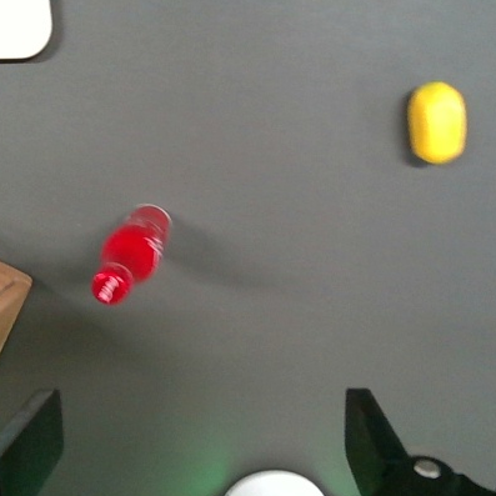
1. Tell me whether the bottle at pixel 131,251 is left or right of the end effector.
left
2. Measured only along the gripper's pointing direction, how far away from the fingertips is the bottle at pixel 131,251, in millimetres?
265 millimetres
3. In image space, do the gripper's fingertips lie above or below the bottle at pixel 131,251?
below
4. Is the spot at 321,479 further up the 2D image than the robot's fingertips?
no
